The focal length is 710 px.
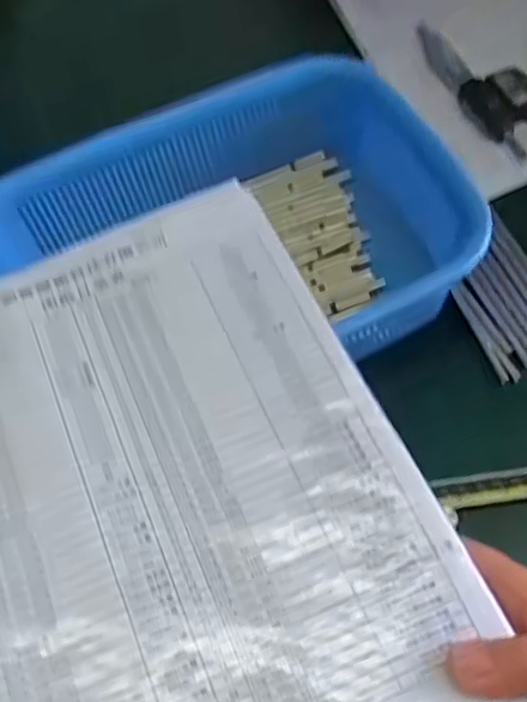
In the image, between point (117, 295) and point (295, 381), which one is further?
point (117, 295)

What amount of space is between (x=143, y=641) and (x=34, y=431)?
11.3 centimetres

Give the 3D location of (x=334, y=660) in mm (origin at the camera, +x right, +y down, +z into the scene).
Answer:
(27, 117, 256)

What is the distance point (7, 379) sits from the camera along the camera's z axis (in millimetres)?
345

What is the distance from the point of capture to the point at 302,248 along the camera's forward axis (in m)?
0.473

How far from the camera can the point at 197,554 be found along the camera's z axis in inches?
11.32

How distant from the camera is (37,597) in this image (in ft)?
0.936

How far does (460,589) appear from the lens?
10.61 inches

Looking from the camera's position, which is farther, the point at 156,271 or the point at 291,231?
the point at 291,231

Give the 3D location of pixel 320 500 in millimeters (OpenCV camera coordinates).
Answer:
(24, 63, 294)

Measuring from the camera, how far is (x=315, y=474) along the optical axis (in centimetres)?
30.1

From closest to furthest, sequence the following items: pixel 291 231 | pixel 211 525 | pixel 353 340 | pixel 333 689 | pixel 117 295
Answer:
pixel 333 689 < pixel 211 525 < pixel 117 295 < pixel 353 340 < pixel 291 231

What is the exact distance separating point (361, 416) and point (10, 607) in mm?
168

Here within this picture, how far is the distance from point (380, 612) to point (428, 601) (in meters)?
0.020

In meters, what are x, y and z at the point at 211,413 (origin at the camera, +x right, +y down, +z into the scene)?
(-0.024, 0.029, 0.325)

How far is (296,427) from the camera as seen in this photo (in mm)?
314

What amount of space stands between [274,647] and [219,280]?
7.17 inches

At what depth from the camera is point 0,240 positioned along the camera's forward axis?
1.506 ft

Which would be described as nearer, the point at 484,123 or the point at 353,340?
the point at 353,340

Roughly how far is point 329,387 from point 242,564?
0.295 feet

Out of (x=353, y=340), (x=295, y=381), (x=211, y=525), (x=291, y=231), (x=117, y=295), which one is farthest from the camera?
(x=291, y=231)

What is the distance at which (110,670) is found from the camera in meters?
0.264
